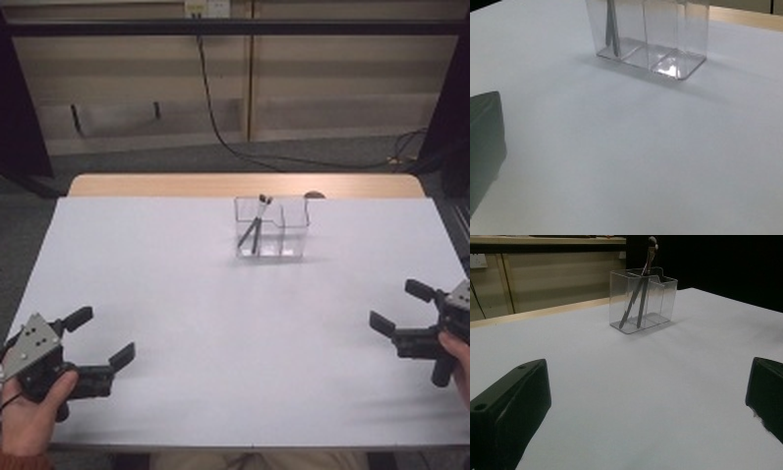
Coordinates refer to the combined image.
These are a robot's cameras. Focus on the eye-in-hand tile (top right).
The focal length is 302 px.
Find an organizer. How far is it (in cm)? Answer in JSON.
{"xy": [647, 21], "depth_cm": 29.6}
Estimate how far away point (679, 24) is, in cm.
27.6
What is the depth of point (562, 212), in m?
0.200
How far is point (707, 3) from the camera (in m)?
0.300
